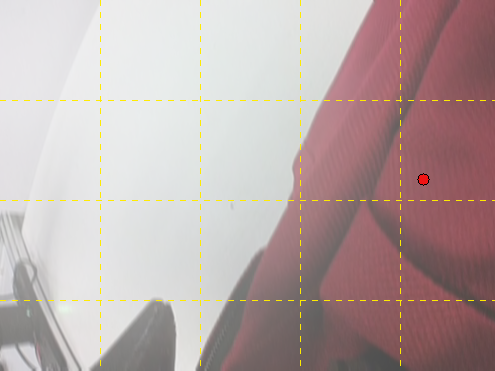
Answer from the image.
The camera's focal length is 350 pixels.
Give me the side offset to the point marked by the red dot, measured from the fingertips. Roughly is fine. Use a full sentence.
Taken left-right from the claw, the point marked by the red dot is located 37 mm right.
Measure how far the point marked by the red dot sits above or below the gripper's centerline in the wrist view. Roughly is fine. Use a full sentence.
According to the wrist camera, the point marked by the red dot sits relative to the claw's center line at 47 mm up.
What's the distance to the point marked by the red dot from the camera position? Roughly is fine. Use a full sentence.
The distance from the camera to the point marked by the red dot comes out to 74 mm.
